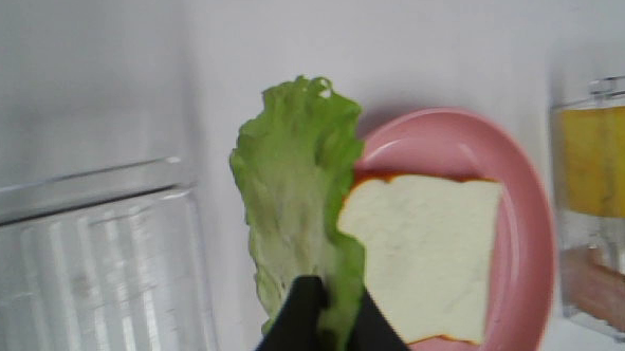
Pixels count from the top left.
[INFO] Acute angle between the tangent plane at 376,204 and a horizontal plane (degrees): 4
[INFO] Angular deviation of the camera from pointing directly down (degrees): 31
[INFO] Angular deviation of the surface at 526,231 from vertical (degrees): 40
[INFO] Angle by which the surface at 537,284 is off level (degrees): 60
